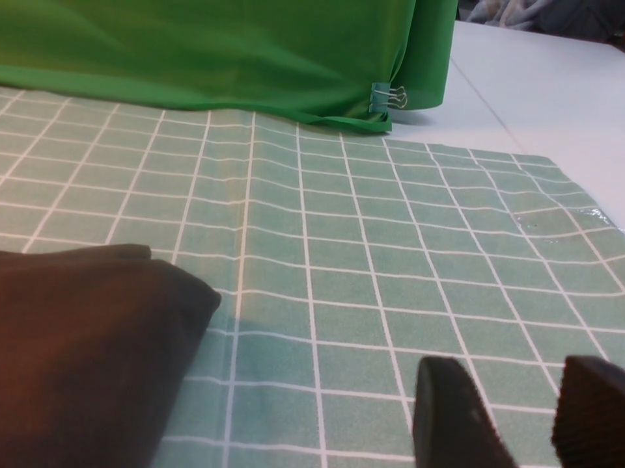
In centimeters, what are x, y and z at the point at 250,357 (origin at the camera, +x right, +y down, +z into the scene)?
(-3.6, 7.2, 34.0)

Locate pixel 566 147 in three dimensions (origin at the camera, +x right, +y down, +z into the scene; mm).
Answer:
(304, -104, 720)

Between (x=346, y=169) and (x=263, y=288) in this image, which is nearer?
(x=263, y=288)

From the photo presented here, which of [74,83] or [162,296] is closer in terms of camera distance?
[162,296]

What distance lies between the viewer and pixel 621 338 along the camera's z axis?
0.415 metres

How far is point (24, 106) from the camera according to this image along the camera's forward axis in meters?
0.579

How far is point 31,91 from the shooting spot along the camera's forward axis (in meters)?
0.611

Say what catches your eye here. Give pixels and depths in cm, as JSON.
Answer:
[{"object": "clip", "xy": [385, 98], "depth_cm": 64.9}]

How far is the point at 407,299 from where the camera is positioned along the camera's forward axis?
1.348 ft

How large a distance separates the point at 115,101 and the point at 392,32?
298mm

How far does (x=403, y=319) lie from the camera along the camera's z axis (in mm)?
393

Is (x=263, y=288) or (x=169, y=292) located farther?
(x=263, y=288)

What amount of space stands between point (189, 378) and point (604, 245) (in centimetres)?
37.7

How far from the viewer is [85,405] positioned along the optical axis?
240 mm

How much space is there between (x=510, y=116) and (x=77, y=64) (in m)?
0.535

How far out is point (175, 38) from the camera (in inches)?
24.20

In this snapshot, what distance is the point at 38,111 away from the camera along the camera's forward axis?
57.6 centimetres

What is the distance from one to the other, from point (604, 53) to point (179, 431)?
48.16 inches
